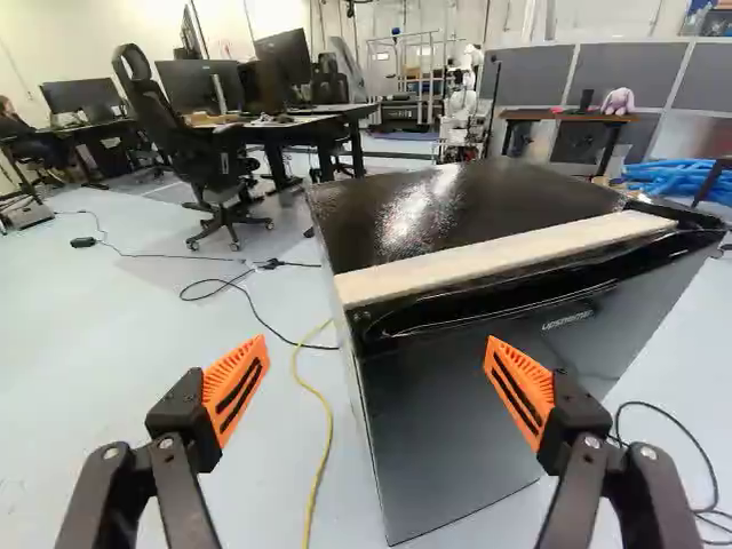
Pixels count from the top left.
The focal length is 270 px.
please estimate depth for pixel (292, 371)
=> 115.0 cm
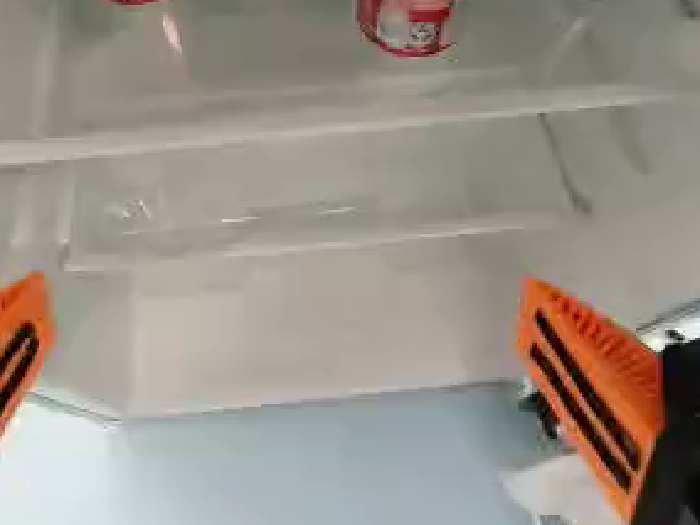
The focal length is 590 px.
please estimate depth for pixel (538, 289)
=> 18.3 cm
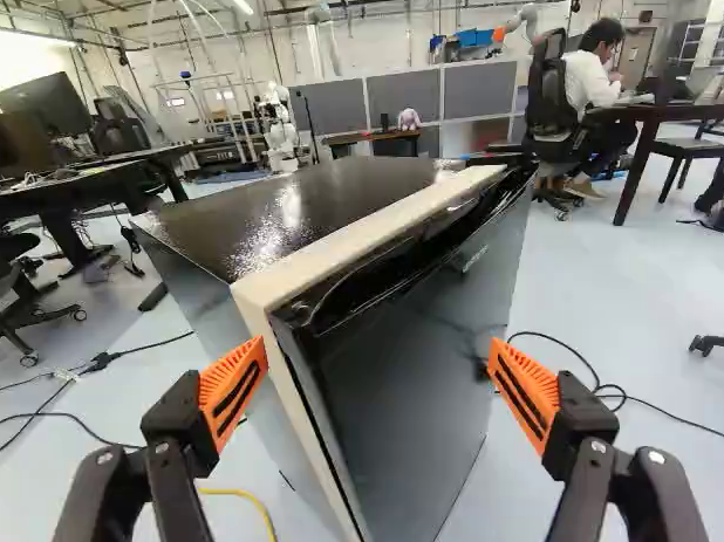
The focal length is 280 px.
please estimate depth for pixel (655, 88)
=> 162.3 cm
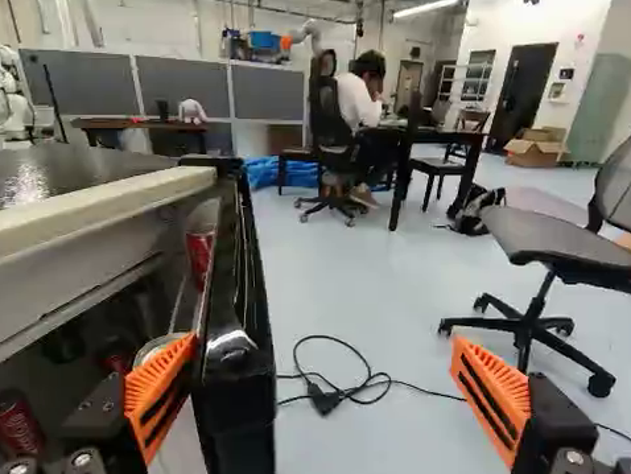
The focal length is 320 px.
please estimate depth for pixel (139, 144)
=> 337.7 cm
